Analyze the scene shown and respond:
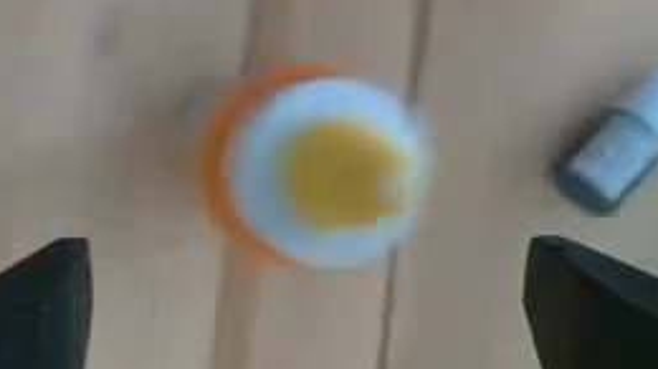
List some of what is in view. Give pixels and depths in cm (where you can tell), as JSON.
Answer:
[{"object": "small grey bottle", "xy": [628, 142], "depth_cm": 21.6}, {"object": "orange cap", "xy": [315, 173]}]

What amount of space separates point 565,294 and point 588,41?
140 millimetres

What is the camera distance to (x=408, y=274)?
223mm

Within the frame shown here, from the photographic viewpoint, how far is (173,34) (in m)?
0.203

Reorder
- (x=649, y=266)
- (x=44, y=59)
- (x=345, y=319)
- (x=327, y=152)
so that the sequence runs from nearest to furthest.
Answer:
(x=327, y=152)
(x=44, y=59)
(x=345, y=319)
(x=649, y=266)

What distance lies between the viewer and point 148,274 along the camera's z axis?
8.10 inches

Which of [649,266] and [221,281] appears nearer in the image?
[221,281]

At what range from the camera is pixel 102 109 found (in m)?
0.200

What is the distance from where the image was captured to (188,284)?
0.209 m

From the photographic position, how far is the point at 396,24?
21.7 centimetres

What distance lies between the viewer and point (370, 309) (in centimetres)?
22.1

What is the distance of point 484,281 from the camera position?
0.749ft

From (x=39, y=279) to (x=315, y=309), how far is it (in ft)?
0.433

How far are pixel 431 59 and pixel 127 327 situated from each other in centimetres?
10.5

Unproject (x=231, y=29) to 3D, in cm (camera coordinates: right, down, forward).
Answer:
(-2.5, -4.0, 20.7)

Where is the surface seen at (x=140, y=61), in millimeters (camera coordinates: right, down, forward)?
(-47, -31, 202)

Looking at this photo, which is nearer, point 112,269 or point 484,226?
point 112,269

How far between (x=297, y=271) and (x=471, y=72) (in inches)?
2.78
